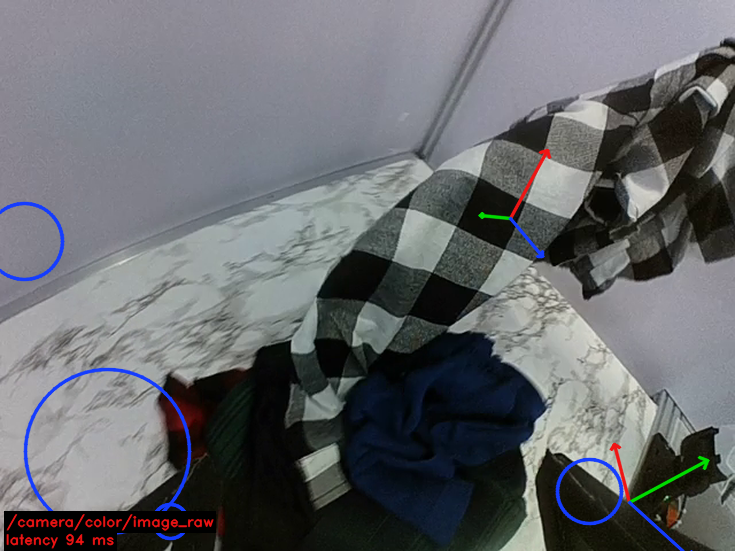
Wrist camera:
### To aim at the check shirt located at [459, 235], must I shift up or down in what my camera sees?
up

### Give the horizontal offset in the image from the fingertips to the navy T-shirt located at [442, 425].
2.3 inches right

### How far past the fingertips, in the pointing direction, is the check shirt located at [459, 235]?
5.7 inches

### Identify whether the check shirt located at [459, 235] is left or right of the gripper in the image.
right

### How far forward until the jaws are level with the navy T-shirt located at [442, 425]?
7.1 inches

